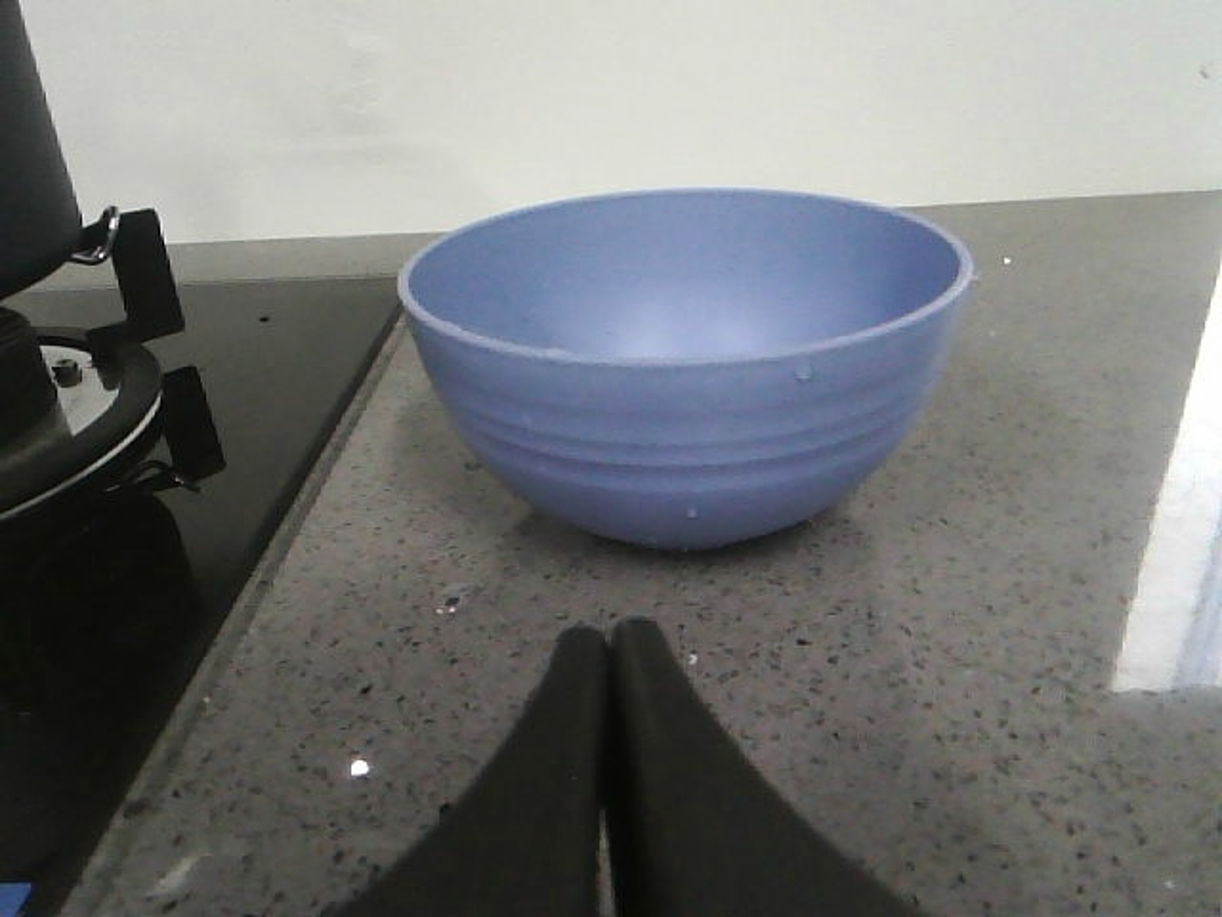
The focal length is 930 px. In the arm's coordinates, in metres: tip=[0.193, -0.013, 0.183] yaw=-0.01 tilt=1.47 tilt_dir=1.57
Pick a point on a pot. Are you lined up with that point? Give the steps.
Pot: pixel (29, 142)
Going straight down, the gripper lands: below the image
Error right in the image ≈ -0.170 m
Error up in the image ≈ 0.205 m
Image right, in the arm's axes = (cos(yaw), sin(yaw)) = (cos(-0.01), sin(-0.01)) = (1.000, -0.010)
Image up, in the arm's axes = (-sin(yaw), cos(yaw)) = (0.010, 1.000)
Move = error right × image right + error up × image up = -0.170 × (1.000, -0.010) + 0.205 × (0.010, 1.000) = (-0.168, 0.207) m
New position = tip + move = (0.193, -0.013) + (-0.168, 0.207) = (0.025, 0.194) m
Distance to move = √((-0.168)² + 0.207²) = 0.267 m
Lined up (within 0.02 m)? 0.267 ≥ 0.02, so no
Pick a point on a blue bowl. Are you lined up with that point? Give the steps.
Blue bowl: pixel (682, 363)
Going straight down, the gripper lands: below the image
Error right in the image ≈ 0.014 m
Error up in the image ≈ 0.083 m
Image right, in the arm's axes = (cos(yaw), sin(yaw)) = (cos(-0.01), sin(-0.01)) = (1.000, -0.010)
Image up, in the arm's axes = (-sin(yaw), cos(yaw)) = (0.010, 1.000)
Move = error right × image right + error up × image up = 0.014 × (1.000, -0.010) + 0.083 × (0.010, 1.000) = (0.015, 0.083) m
New position = tip + move = (0.193, -0.013) + (0.015, 0.083) = (0.208, 0.070) m
Distance to move = √(0.015² + 0.083²) = 0.084 m
Lined up (within 0.02 m)? 0.084 ≥ 0.02, so no
